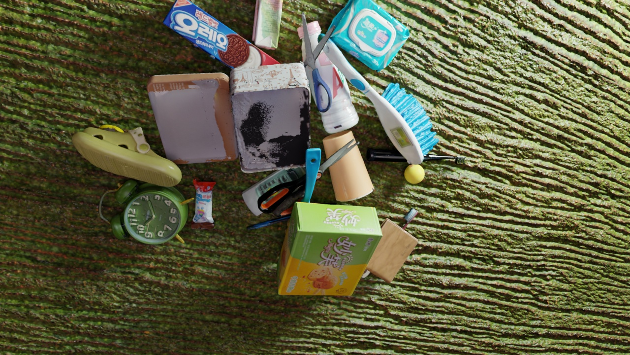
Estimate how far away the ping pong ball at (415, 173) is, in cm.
92.0
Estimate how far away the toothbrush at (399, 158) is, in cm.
92.0
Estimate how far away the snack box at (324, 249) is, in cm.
86.4
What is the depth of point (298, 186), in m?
0.820
